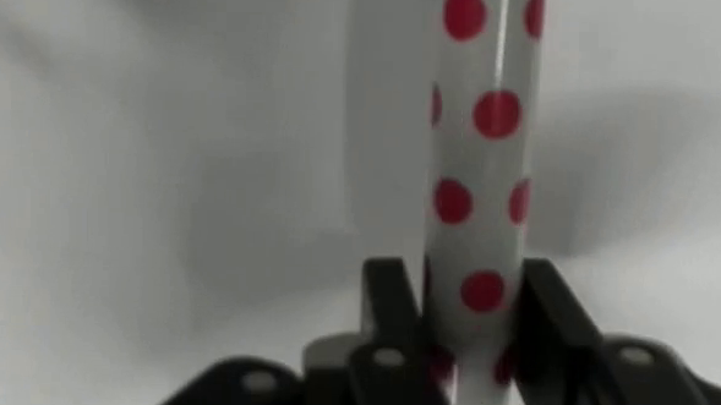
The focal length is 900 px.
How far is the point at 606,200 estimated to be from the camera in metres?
0.198

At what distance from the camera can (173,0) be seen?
177mm

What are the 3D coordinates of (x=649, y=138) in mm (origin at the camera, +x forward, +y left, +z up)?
(194, -60, 13)

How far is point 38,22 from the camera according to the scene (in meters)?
0.176

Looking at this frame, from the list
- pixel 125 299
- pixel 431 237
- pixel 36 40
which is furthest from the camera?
pixel 125 299

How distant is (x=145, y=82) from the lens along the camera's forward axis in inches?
7.17

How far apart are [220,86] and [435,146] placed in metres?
0.054

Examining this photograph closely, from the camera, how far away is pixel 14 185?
187 mm

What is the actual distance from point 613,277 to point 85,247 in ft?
0.385

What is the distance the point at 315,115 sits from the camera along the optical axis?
0.614 feet

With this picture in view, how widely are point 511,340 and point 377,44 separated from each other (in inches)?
2.56

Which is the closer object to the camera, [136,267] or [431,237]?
[431,237]

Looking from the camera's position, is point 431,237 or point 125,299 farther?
point 125,299

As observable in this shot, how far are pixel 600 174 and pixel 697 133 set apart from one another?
21 millimetres

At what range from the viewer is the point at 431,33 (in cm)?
18.3

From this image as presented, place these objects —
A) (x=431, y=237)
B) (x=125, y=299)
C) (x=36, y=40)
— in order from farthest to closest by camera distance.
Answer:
(x=125, y=299)
(x=36, y=40)
(x=431, y=237)

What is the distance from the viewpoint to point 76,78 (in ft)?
0.593

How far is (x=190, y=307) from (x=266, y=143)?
0.042 meters

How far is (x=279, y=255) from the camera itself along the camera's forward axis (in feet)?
0.648

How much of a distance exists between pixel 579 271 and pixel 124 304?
102 mm

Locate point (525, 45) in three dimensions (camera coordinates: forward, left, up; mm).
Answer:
(144, -26, 25)

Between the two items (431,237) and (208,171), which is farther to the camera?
(208,171)

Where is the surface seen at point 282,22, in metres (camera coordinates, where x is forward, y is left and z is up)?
(0.180, 0.016, 0.036)
